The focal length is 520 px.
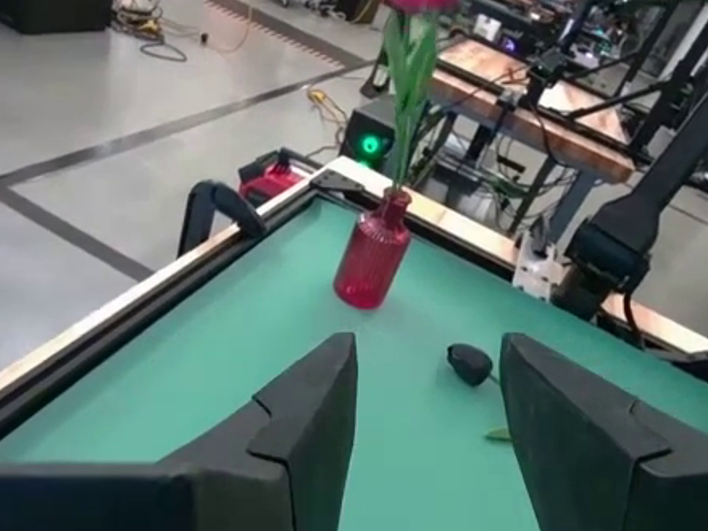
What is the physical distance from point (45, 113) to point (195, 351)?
8.182ft

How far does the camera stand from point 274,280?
0.549 meters

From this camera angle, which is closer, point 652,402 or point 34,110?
point 652,402

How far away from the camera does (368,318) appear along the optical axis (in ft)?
1.786

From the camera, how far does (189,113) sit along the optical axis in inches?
115.46

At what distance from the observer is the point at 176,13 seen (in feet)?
13.942

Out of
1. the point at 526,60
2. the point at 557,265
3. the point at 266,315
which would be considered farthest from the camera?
the point at 526,60

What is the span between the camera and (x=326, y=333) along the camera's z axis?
1.665 ft

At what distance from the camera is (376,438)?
1.395ft

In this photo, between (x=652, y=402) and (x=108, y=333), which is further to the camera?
(x=652, y=402)

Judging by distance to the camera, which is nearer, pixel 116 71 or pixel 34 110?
pixel 34 110

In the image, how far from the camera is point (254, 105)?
3295 mm

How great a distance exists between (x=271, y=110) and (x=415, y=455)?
10.358ft

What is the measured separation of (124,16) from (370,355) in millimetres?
4067

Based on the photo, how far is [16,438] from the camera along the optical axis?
0.343 metres

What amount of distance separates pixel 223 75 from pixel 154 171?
57.57 inches

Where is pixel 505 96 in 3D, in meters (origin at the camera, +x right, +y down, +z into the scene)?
(0.477, -0.532, 1.616)

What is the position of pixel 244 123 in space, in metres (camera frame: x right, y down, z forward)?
(-0.622, -0.810, 3.038)

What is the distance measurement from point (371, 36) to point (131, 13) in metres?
2.704

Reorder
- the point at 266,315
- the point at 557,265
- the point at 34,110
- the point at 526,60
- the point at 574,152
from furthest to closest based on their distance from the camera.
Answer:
the point at 34,110 > the point at 526,60 > the point at 574,152 > the point at 557,265 > the point at 266,315

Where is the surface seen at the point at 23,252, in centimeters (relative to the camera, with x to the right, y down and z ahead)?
(-104.4, -4.0, 171.2)

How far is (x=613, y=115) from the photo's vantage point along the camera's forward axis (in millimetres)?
1817

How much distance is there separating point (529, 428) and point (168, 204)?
7.381 feet
